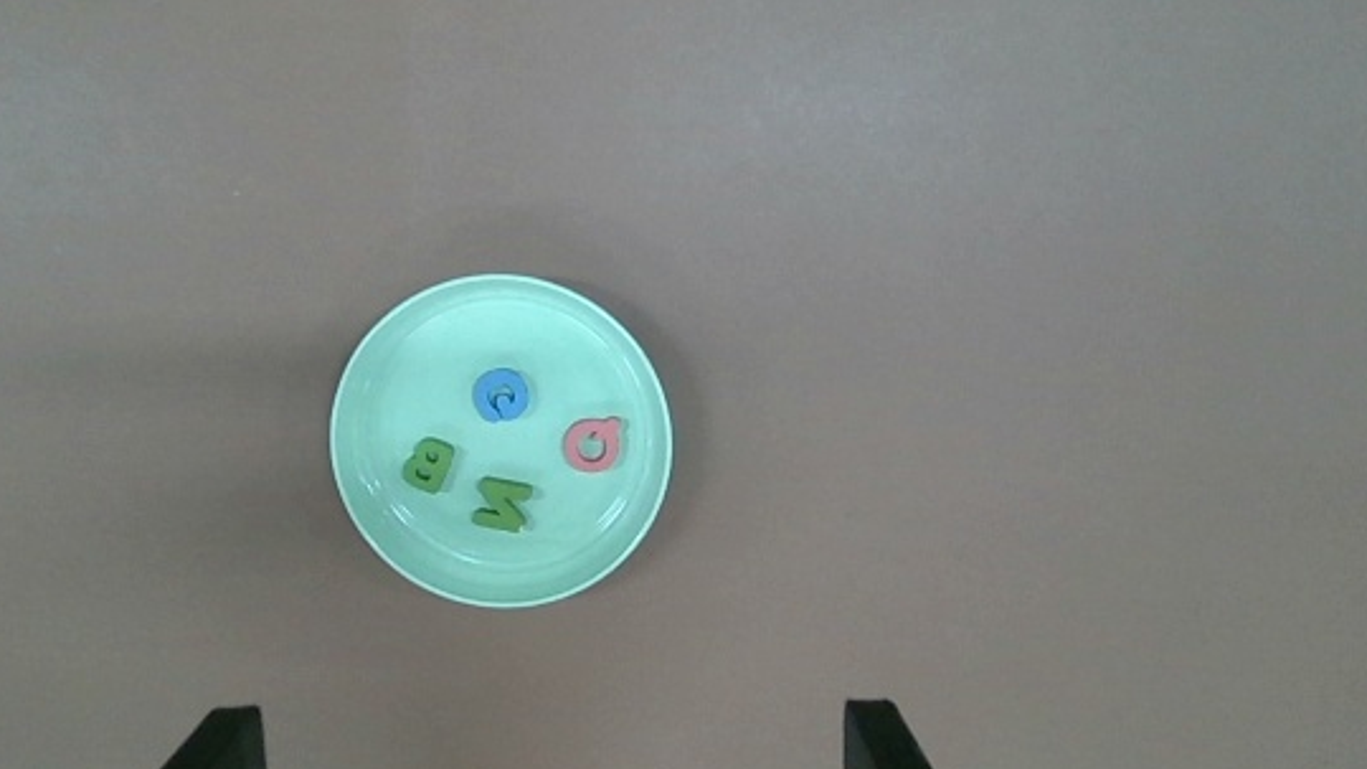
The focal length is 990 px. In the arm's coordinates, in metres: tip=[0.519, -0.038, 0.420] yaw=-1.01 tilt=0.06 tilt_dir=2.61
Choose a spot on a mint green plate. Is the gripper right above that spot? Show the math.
Mint green plate: pixel (498, 414)
Where the gripper would land: (630, 364)
Gap right in the image: about -0.080 m
Gap up in the image: about -0.031 m
Image right, in the arm's axes = (cos(yaw), sin(yaw)) = (cos(-1.01), sin(-1.01)) = (0.532, -0.847)
Image up, in the arm's axes = (-sin(yaw), cos(yaw)) = (0.847, 0.532)
Move = gap right * image right + gap up * image up = -0.080 * (0.532, -0.847) + (-0.031) * (0.847, 0.532) = (-0.069, 0.051) m
New position = tip + move = (0.519, -0.038) + (-0.069, 0.051) = (0.450, 0.013) m
Length of the move = sqrt((-0.069)^2 + 0.051^2) = 0.086 m
Lined up (within 0.02 m)? 0.086 >= 0.02, so no
